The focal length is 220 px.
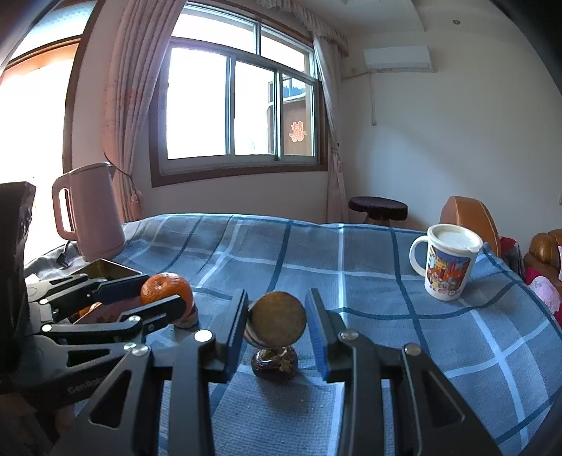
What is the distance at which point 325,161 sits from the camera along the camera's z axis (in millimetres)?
2295

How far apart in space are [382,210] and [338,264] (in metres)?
1.734

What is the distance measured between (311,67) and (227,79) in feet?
4.121

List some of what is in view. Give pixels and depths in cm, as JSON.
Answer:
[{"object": "flat brown round fruit", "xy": [277, 319], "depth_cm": 11.5}]

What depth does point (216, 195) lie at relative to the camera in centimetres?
143.7

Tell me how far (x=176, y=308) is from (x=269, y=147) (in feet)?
6.269

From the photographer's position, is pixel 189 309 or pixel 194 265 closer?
pixel 189 309

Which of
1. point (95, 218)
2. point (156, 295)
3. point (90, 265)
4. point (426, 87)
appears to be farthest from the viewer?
point (426, 87)

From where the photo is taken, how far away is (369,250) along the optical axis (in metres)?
0.359

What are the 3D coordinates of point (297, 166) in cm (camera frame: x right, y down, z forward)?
(22.4, -70.8, 197.4)

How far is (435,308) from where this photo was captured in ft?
0.767

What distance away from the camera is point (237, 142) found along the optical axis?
155.9cm

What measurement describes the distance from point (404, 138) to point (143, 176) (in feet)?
8.001

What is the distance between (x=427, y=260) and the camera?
276mm

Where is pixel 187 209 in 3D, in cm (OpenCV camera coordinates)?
(-56.0, -19.8, 130.4)

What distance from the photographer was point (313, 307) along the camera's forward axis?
0.102m

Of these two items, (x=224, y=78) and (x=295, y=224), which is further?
(x=224, y=78)

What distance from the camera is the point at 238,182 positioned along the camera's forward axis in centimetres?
154.5
